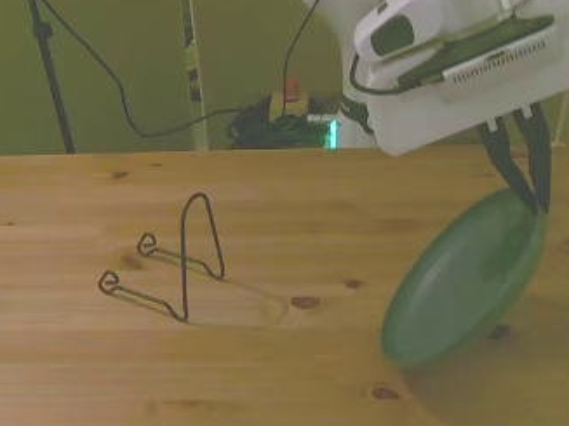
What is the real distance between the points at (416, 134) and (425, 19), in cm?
9.4
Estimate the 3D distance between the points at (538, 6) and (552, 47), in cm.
3.3
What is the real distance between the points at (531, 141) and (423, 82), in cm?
9.9
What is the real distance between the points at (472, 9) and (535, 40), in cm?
6.5
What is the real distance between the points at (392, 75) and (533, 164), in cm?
13.9
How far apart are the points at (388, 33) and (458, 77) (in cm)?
6.8
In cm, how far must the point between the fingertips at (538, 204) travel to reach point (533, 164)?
4.4
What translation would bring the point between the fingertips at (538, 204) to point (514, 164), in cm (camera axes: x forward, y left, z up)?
-2.5, 2.9, 3.2
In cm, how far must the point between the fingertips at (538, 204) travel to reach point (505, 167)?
5.1
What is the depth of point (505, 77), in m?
0.501
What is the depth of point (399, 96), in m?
0.517
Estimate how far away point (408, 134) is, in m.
0.527
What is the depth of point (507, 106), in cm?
51.1
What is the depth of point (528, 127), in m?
0.523
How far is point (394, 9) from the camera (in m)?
0.492
